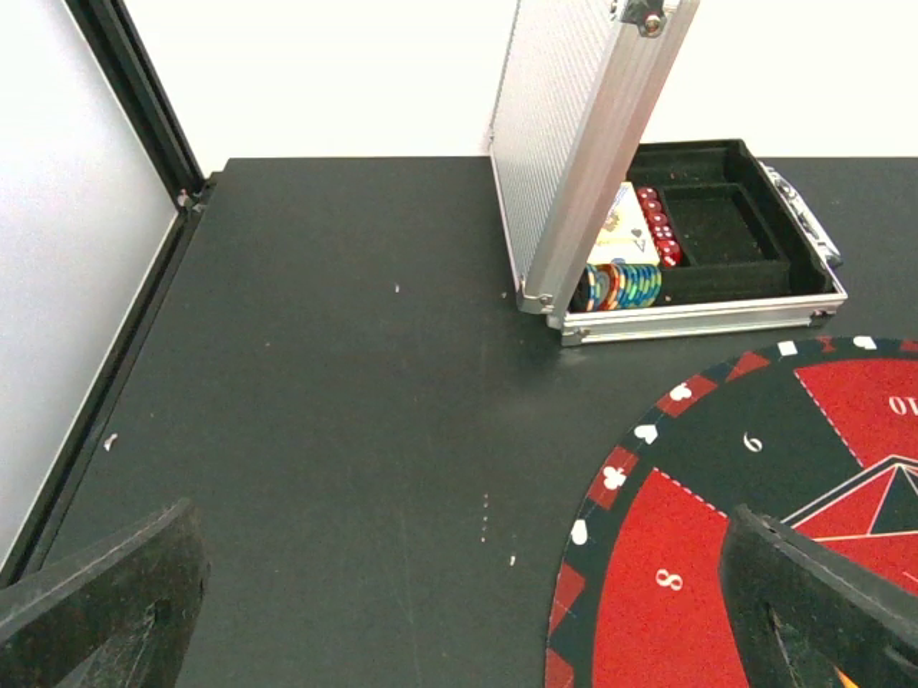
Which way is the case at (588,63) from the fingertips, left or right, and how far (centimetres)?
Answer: That's 6 centimetres to the right.
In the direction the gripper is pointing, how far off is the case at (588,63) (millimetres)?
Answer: Close to 232 millimetres.
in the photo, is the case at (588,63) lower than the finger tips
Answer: No.
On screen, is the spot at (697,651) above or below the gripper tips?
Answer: In the picture, the spot at (697,651) is below the gripper tips.
